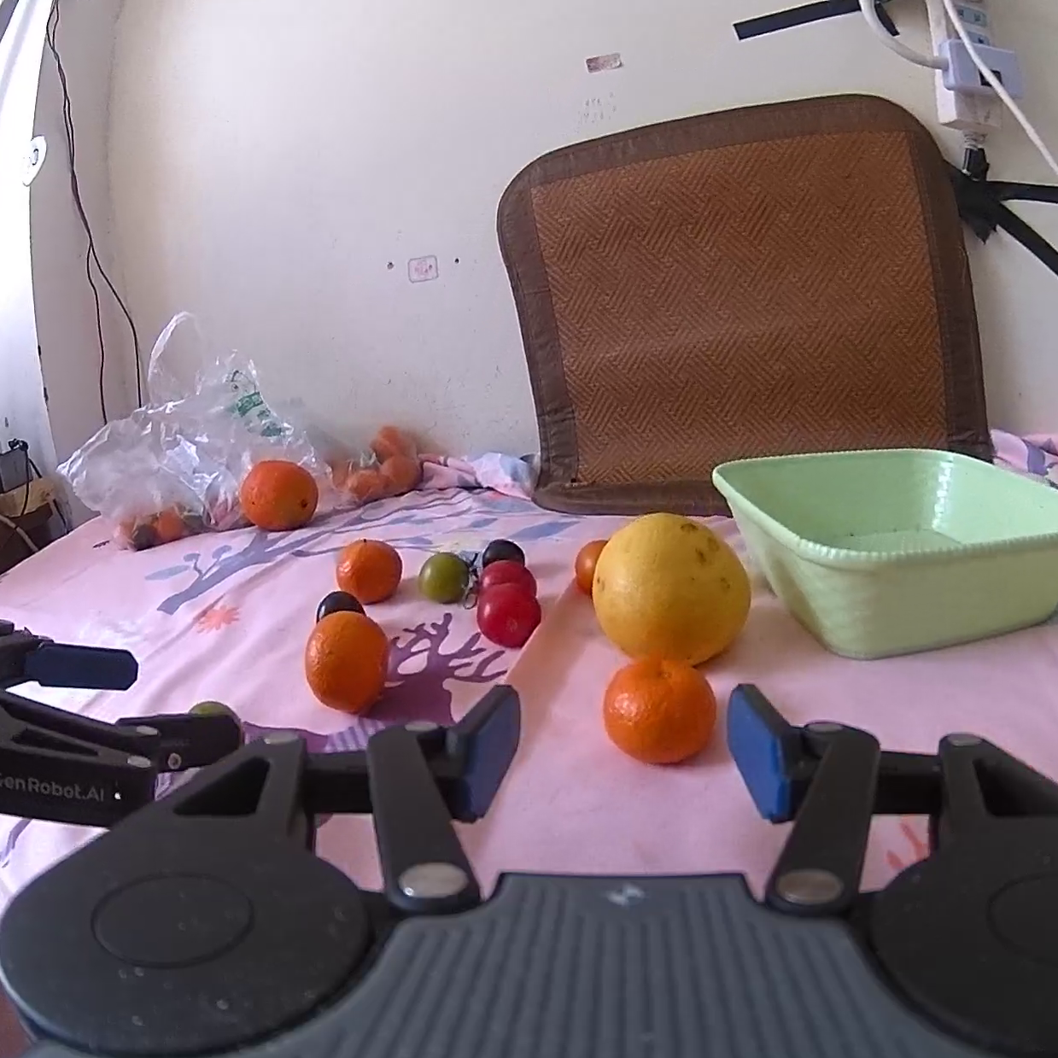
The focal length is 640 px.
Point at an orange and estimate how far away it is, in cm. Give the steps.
Position in the image: (657, 703)
Opposite edges: (650, 762), (667, 660)
Apparent size = √((667 − 650)² + (762 − 660)²) = 103 px
Physical size ≈ 3.5 cm
Depth = focal length × physical size ÷ apparent size = 640 × 3.5 ÷ 103 = 21.7 cm
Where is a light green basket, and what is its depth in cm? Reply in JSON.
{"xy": [893, 526], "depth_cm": 38.1}
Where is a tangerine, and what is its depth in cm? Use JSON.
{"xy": [367, 564], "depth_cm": 33.8}
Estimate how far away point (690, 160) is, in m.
0.449
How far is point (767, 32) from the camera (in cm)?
39.8
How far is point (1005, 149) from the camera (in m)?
0.382
